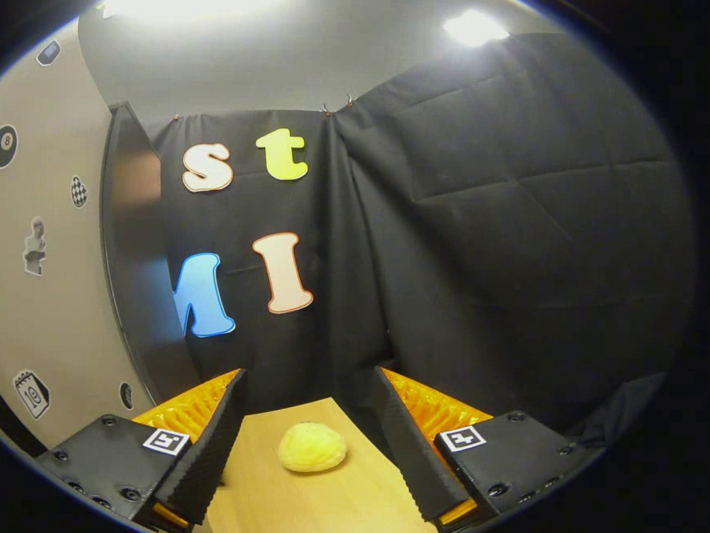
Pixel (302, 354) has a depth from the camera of 87.2 centimeters.
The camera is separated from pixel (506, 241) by 59.2 centimeters.
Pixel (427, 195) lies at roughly 74.0 centimeters from the camera.
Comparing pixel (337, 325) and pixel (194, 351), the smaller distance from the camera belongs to pixel (194, 351).
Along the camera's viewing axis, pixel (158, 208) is 45.5 centimeters out.
